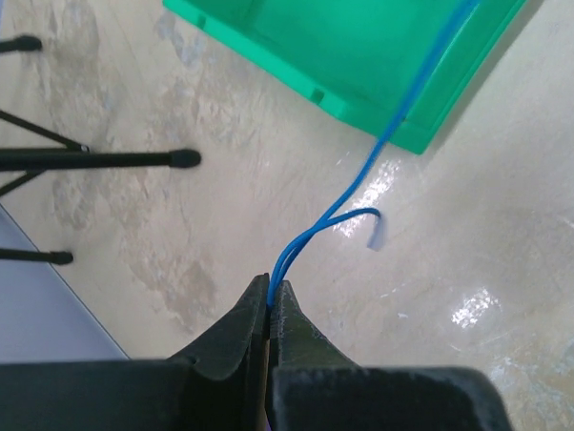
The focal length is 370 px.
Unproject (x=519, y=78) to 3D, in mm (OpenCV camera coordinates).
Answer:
(137, -81, 216)

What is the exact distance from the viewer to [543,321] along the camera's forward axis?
23.2cm

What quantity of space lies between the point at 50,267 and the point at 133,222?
0.766 ft

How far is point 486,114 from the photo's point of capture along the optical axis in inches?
8.95

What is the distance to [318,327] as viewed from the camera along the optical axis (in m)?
0.313

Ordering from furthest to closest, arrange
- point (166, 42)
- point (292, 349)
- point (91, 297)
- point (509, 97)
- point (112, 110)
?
point (91, 297)
point (112, 110)
point (166, 42)
point (509, 97)
point (292, 349)

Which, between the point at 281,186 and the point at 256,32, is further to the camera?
the point at 281,186

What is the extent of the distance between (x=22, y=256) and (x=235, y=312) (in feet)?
1.361

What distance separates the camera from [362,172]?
27.2cm

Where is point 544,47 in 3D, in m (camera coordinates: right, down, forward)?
(0.147, -0.096, 0.208)

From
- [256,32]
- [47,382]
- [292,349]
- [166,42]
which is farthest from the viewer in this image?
[166,42]

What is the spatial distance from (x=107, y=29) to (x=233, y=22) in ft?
0.620

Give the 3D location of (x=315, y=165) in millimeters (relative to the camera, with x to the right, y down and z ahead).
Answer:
(22, -39, 289)

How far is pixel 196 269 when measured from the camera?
0.370 meters

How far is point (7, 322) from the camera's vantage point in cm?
47.1

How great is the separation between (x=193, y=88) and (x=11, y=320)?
0.394 m

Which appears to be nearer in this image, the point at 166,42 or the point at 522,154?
the point at 522,154

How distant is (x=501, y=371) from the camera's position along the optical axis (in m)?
0.249

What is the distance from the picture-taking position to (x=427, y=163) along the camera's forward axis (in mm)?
249

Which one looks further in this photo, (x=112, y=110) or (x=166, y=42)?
(x=112, y=110)

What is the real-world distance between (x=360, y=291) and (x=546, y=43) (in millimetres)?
198

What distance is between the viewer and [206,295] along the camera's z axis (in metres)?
0.371

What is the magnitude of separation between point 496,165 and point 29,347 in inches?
21.47
